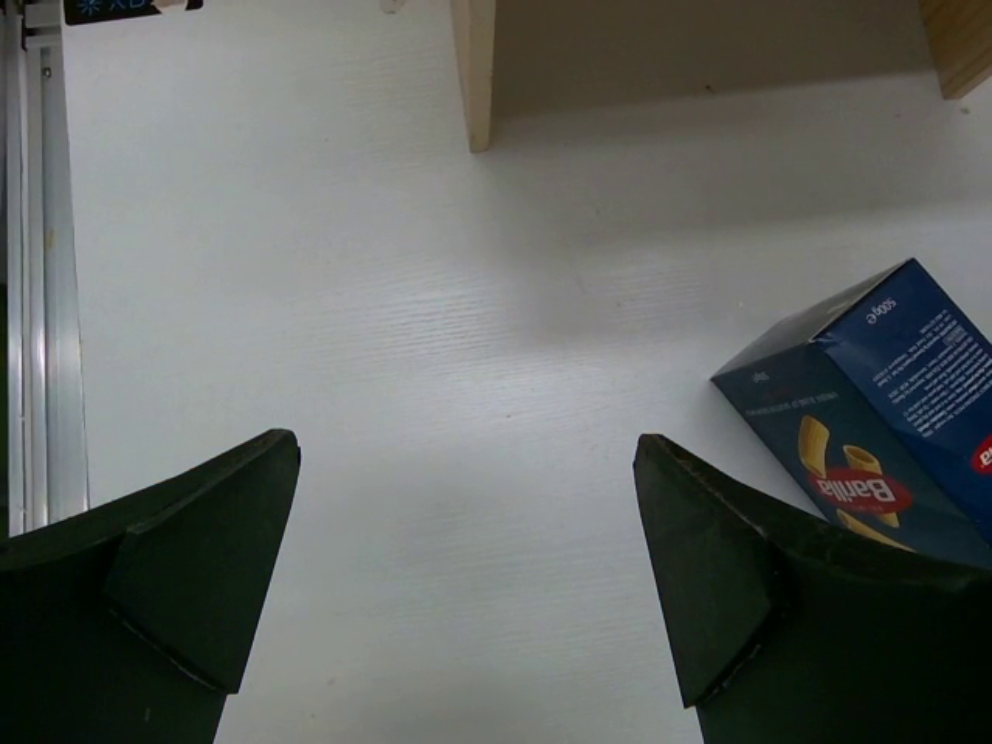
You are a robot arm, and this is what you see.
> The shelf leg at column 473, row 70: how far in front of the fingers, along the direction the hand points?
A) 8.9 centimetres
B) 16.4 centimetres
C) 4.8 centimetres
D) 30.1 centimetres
D) 30.1 centimetres
